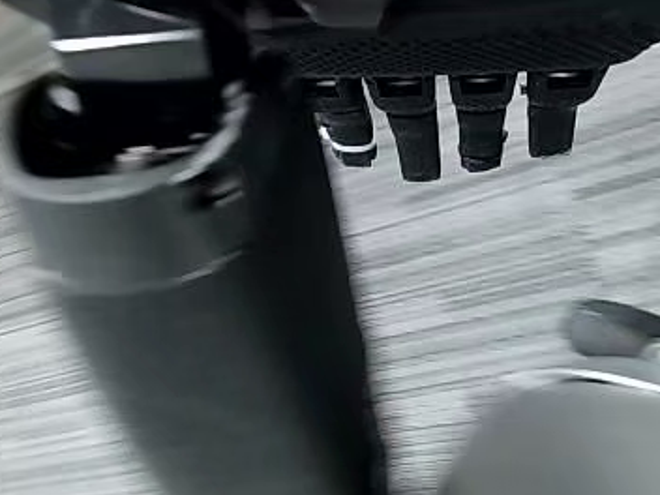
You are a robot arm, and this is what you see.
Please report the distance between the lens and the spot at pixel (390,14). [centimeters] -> 5.9 centimeters
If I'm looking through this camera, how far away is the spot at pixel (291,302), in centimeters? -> 6.7 centimeters
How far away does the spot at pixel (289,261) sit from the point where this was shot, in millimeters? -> 65 millimeters
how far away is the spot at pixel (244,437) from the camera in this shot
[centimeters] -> 7.4 centimeters
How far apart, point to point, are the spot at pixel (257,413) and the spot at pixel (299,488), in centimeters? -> 1.5 centimeters
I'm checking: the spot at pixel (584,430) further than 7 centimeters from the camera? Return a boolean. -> True
